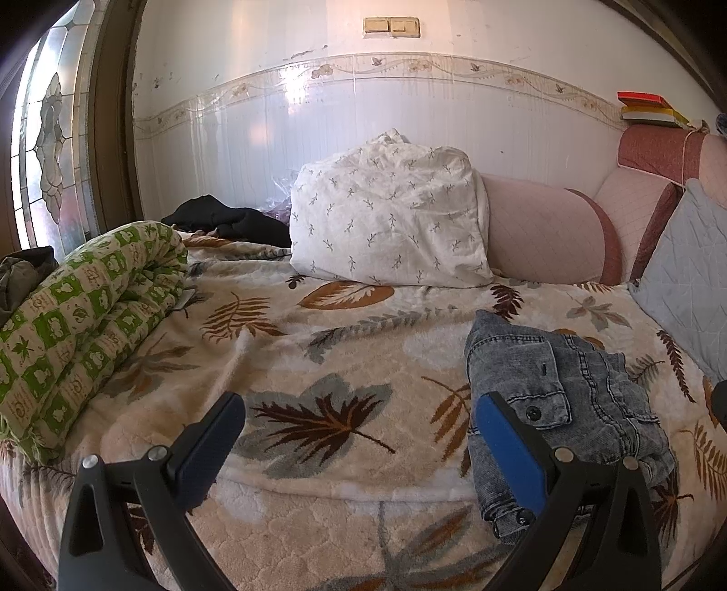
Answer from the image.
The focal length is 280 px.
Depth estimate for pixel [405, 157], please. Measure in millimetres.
506
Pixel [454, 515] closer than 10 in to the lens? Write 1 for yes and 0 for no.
1
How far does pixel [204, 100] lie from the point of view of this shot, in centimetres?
67.7
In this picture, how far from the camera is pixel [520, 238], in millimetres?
504
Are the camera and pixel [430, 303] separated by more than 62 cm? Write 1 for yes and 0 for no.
0
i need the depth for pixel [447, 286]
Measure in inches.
18.8
